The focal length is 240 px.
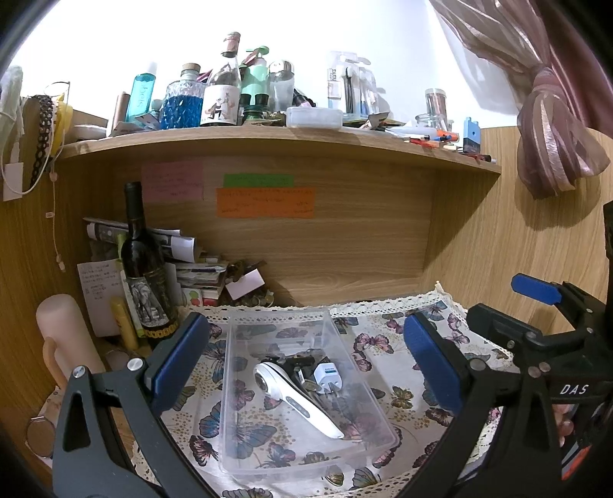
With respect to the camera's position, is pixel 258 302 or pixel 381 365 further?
pixel 258 302

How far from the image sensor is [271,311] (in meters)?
0.42

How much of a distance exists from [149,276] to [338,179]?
1.329ft

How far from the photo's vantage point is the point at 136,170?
390 mm

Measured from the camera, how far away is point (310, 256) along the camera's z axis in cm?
52.7

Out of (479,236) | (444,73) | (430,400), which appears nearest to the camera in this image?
(430,400)

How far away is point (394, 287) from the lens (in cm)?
59.4

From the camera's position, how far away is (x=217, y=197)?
17.72 inches

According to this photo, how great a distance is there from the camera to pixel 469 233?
422 millimetres

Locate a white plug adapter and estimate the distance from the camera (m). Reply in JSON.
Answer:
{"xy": [326, 377], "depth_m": 0.277}

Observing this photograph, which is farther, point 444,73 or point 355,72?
point 444,73

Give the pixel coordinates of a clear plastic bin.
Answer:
(238, 387)

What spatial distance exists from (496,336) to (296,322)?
35.9cm

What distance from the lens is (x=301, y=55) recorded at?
0.40 metres

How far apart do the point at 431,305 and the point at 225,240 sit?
500 millimetres

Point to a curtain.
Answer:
(552, 146)

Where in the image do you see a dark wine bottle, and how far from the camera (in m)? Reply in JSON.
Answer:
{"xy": [144, 268], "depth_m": 0.278}

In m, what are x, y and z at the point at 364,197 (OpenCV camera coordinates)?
(0.131, -0.113, 0.510)

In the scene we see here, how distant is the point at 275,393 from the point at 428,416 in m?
0.21

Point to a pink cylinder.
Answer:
[61, 337]

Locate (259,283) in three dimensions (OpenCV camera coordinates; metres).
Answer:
(-0.089, 0.068, 0.441)

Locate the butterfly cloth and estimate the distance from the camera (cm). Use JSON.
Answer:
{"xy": [383, 345], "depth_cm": 39.0}

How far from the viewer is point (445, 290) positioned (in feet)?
1.63
